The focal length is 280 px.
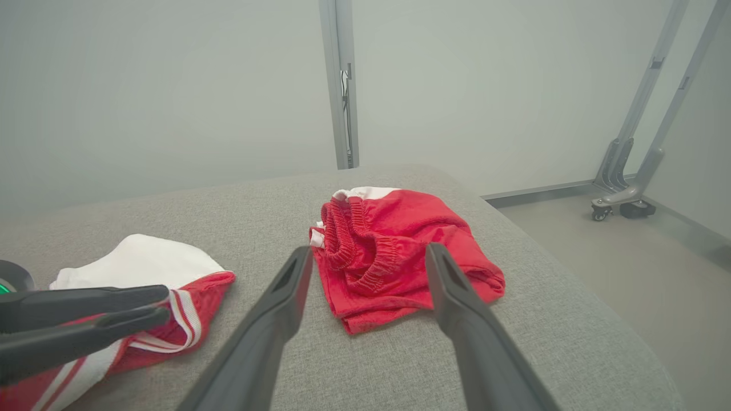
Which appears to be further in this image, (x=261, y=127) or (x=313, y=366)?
(x=261, y=127)

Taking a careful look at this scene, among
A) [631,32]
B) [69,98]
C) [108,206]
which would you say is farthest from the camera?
[631,32]

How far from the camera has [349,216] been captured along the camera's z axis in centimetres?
26.6

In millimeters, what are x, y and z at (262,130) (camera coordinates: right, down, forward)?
(-259, -251, 711)

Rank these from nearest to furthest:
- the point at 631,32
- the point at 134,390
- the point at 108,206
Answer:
1. the point at 134,390
2. the point at 108,206
3. the point at 631,32

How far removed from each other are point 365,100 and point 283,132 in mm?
226

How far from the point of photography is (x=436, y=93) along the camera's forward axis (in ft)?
2.488

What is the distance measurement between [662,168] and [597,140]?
21.1 centimetres

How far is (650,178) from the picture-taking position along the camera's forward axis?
92.3 cm

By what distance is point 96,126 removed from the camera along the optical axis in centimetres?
62.1

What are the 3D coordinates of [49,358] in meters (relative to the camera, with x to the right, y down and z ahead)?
(-0.120, 0.049, 0.101)

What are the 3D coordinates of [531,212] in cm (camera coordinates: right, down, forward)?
(62.1, -6.3, 104.5)

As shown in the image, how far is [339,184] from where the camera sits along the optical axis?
0.446m

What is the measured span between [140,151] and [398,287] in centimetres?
75.7

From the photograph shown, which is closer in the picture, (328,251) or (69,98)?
(328,251)

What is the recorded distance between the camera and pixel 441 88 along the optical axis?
29.62 inches

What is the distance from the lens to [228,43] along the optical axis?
597mm

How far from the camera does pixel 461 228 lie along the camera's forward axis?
0.299 meters

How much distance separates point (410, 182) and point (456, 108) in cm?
46.5

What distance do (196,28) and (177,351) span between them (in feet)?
2.171

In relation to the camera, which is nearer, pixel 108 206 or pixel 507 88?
pixel 108 206

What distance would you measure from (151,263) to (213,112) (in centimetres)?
52.5

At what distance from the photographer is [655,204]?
3.016 feet
